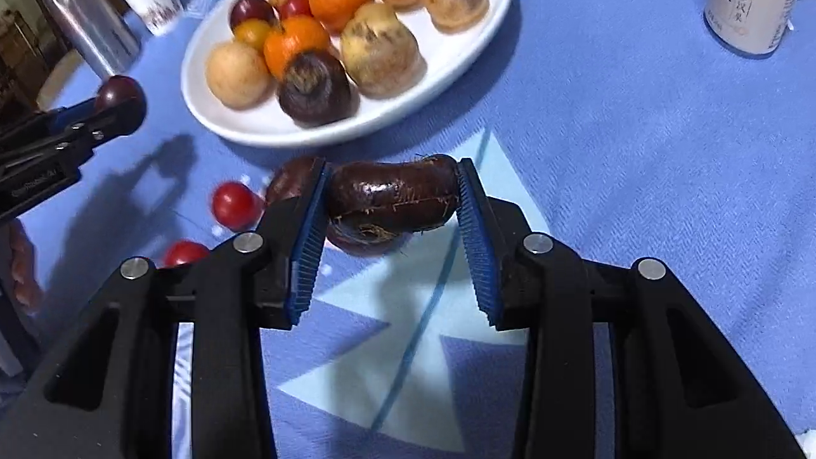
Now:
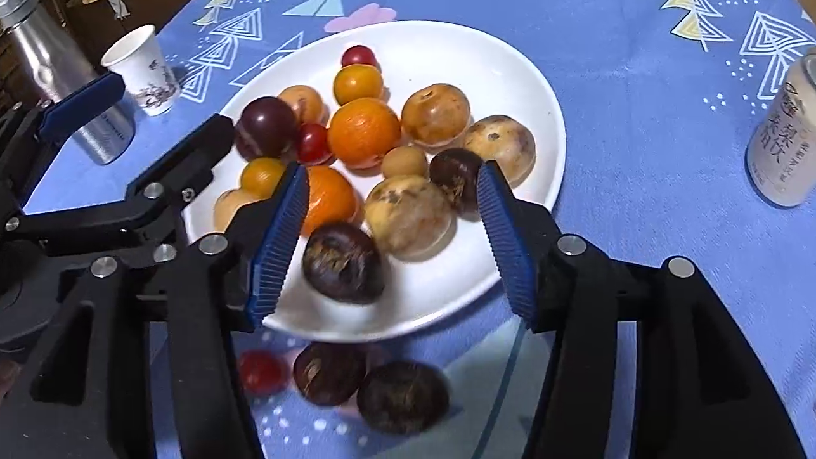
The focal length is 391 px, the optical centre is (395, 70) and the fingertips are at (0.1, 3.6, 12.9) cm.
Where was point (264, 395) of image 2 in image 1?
[237, 226]
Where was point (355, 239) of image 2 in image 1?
[325, 61]
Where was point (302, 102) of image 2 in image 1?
out of view
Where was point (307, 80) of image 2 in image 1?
out of view
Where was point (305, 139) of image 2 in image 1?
[290, 7]
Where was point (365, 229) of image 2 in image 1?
[337, 56]
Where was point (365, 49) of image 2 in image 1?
out of view
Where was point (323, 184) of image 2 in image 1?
[301, 25]
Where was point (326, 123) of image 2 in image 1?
out of view
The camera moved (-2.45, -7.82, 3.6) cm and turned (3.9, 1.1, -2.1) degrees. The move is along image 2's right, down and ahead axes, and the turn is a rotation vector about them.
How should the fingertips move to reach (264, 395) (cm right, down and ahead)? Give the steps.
In image 1: (237, 226)
Lens distortion: too large to triangulate
Estimated depth ≈ 14.9 cm
Right of the camera ≈ -7.1 cm
Down from the camera ≈ 17.7 cm
From the fingertips = (right, down, depth) − fingertips = (-7.1, 17.7, 14.9) − (0.1, 3.6, 12.9) = (-7.2, 14.1, 2.0) cm
Between the fingers? no
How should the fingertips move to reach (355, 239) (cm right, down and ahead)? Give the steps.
In image 1: (325, 61)
Lens distortion: too large to triangulate
Estimated depth ≈ 18.4 cm
Right of the camera ≈ -2.0 cm
Down from the camera ≈ 8.5 cm
From the fingertips = (right, down, depth) − fingertips = (-2.0, 8.5, 18.4) − (0.1, 3.6, 12.9) = (-2.1, 4.9, 5.5) cm
Between the fingers? no
